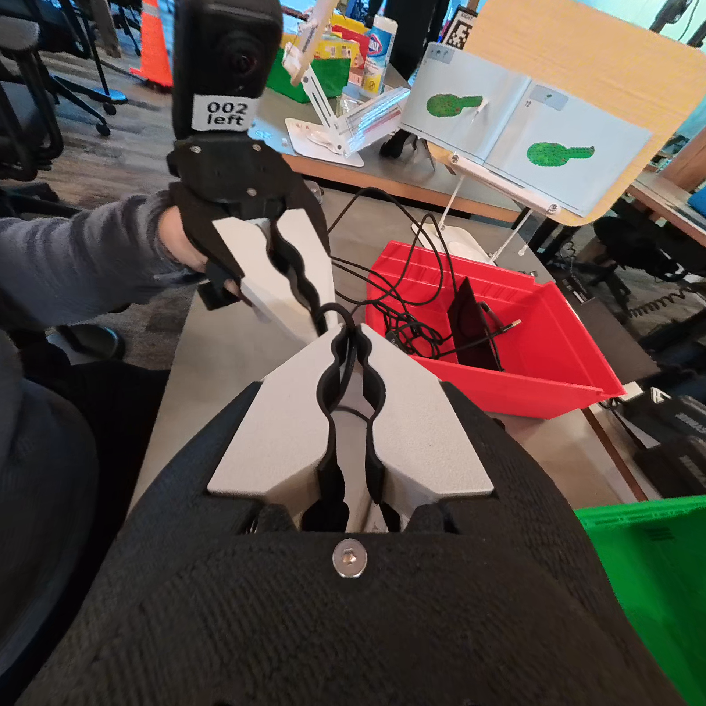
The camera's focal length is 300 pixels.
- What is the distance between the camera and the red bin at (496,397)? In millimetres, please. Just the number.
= 366
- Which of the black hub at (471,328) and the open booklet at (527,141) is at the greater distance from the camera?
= open booklet
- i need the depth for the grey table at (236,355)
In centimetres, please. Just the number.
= 36.4
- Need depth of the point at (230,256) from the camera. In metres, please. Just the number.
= 0.172
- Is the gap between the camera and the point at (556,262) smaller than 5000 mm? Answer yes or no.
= Yes.
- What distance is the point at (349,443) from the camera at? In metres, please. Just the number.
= 0.333
